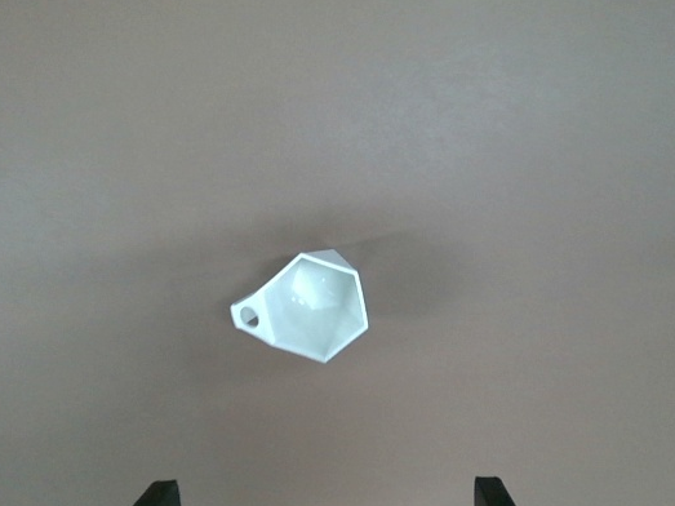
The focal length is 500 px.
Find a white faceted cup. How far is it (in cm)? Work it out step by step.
Pixel: (319, 309)
Opposite edges: (267, 342), (357, 274)
Span in pixels = sqrt((357 - 267)**2 + (342 - 274)**2) = 113 px
Real span ~ 9.6 cm
Depth = focal length * real span / span in pixels = 500 * 9.6 / 113 = 42.5 cm
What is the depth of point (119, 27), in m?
0.419
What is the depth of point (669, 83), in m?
0.425
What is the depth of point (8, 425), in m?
0.515
